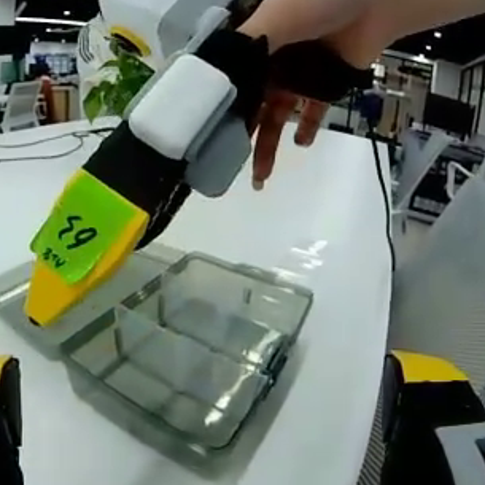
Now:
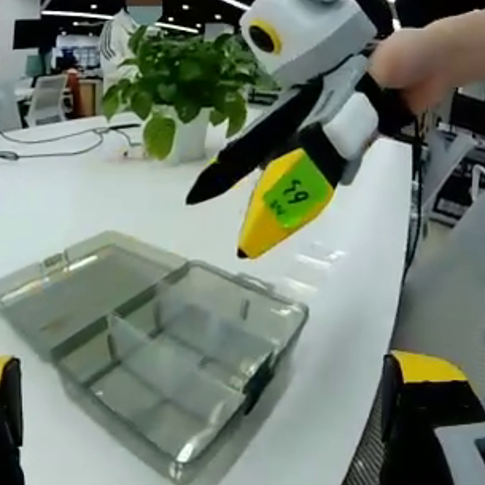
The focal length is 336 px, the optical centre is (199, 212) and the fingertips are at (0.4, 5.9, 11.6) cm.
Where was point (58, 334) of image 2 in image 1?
[62, 331]
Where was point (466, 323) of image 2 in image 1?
[463, 309]
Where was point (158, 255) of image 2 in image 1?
[155, 249]
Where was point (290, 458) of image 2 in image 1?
[310, 440]
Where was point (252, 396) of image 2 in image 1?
[271, 379]
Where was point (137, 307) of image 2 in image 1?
[142, 300]
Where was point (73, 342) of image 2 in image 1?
[81, 337]
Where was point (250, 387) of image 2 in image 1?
[271, 369]
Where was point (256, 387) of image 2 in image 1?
[275, 370]
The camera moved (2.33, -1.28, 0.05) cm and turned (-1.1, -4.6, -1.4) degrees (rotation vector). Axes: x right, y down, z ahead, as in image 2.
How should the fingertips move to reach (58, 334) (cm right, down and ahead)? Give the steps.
Same point in image 1: (62, 331)
Lens distortion: too large to triangulate
Depth by eye ≈ 22.1 cm
Right of the camera ≈ -10.5 cm
Down from the camera ≈ 9.1 cm
From the fingertips = (right, down, depth) - fingertips = (-10.5, 9.1, 22.1) - (0.4, 5.9, 11.6) = (-10.9, 3.2, 10.5) cm
Between the fingers? no
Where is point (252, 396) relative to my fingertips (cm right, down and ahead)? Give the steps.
Same point in image 1: (271, 379)
Lens distortion: large, but it has little effect on this depth
Corrected for the turn = (271, 379) rotated by (1.1, 4.6, 1.4) degrees = (295, 376)
Parallax in x = 295 - 252 = 43 px
Pixels from centre = 295 - 199 = 96 px
Depth = (focal length × move right - pixels from centre × move ahead) / parallax = (336 × 2.33 - 96 × 0.05) / 43 = (782.88 - 4.8) / 43 = 778.08 / 43 = 18.1 cm
Right of the camera ≈ 3.2 cm
Down from the camera ≈ 11.3 cm
From the fingertips = (right, down, depth) - fingertips = (3.2, 11.3, 18.1) - (0.4, 5.9, 11.6) = (2.8, 5.4, 6.5) cm
Between the fingers? no
